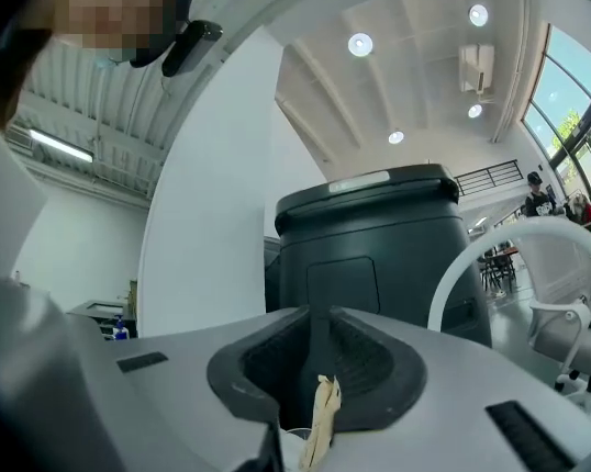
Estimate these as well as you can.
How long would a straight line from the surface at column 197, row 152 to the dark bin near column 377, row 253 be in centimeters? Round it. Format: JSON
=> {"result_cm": 44}
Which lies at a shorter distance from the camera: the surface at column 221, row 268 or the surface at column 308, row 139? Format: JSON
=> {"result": "surface at column 221, row 268"}
